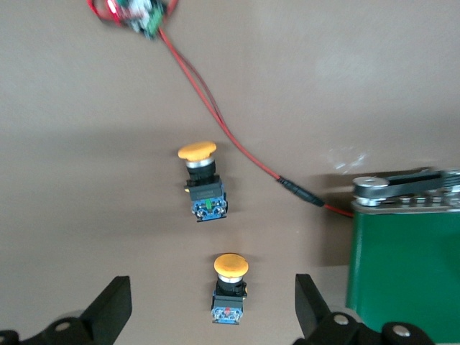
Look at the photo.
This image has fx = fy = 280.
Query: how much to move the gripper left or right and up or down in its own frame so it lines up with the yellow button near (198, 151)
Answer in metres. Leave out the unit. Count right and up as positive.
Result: (-0.023, 0.076)
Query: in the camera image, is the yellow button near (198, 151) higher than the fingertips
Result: yes
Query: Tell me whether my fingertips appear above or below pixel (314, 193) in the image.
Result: below
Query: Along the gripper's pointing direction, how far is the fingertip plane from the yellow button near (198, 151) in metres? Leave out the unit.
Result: 0.115
